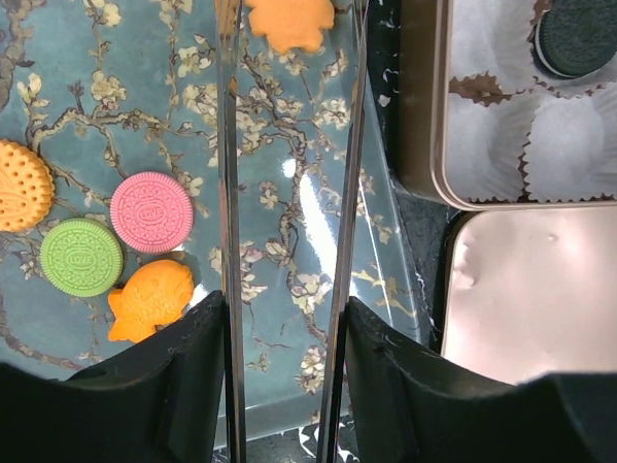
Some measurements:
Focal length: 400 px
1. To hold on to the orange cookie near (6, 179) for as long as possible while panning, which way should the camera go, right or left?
left
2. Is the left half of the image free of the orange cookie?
no
